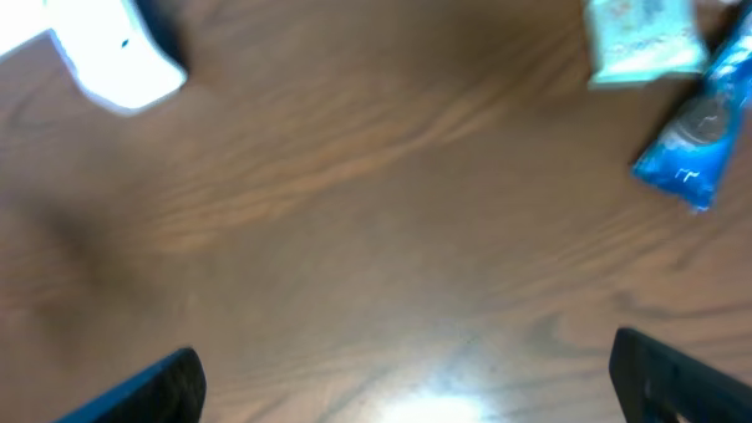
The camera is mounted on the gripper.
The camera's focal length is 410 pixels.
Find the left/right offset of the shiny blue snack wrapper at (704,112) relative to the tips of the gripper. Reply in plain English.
The left/right gap between the gripper fingers and the shiny blue snack wrapper at (704,112) measures 0.241 m to the right.
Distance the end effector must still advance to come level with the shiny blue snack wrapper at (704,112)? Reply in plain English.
Measured along the approach axis, the fingertips are short of the shiny blue snack wrapper at (704,112) by 0.252 m.
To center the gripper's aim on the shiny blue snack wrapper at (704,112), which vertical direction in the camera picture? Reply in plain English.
Pointing the TCP at the shiny blue snack wrapper at (704,112) means moving it in the image up.
